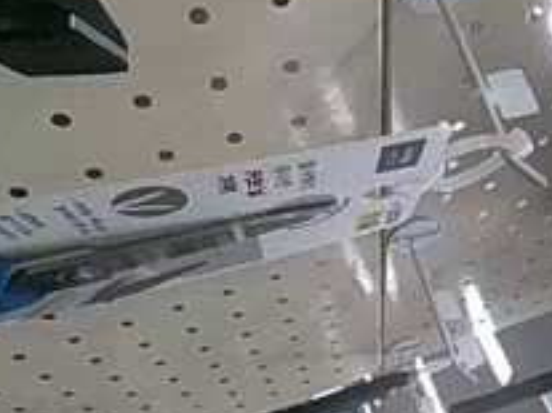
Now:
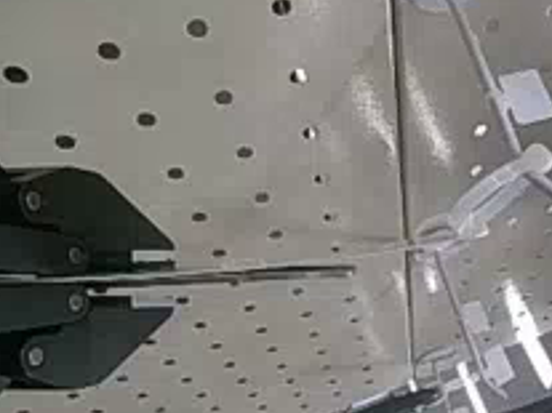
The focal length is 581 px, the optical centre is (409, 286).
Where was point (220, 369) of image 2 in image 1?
[194, 353]
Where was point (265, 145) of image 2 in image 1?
[255, 131]
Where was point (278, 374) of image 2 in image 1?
[251, 360]
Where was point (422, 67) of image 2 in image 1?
[408, 63]
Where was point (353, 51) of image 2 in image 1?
[344, 45]
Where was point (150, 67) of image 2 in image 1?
[151, 51]
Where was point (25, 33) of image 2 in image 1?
hidden
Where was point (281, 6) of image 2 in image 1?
out of view
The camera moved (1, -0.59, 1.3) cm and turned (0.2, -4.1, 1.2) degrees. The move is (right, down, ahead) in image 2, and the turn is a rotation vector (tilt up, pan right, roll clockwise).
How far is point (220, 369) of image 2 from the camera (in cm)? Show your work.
Same point in image 1: (194, 353)
Lens distortion: small
Corrected for the turn = (194, 353) rotated by (-0.2, 4.1, -1.2) degrees = (241, 357)
Disparity in x = 241 − 220 = 21 px
Pixels from centre = 241 − 409 = -168 px
Depth = (focal length × move right − pixels from centre × move ahead) ÷ disparity = (581 × 1 − (-168) × 1.3) ÷ 21 = (581 − (-218.4)) ÷ 21 = 799.4 ÷ 21 = 38.1 cm
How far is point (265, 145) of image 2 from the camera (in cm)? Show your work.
Same point in image 1: (255, 131)
Lens distortion: small
Corrected for the turn = (255, 131) rotated by (-0.2, 4.1, -1.2) degrees = (296, 138)
Disparity in x = 296 − 265 = 31 px
Pixels from centre = 296 − 409 = -113 px
Depth = (focal length × move right − pixels from centre × move ahead) ÷ disparity = (581 × 1 − (-113) × 1.3) ÷ 31 = (581 − (-146.9)) ÷ 31 = 727.9 ÷ 31 = 23.5 cm
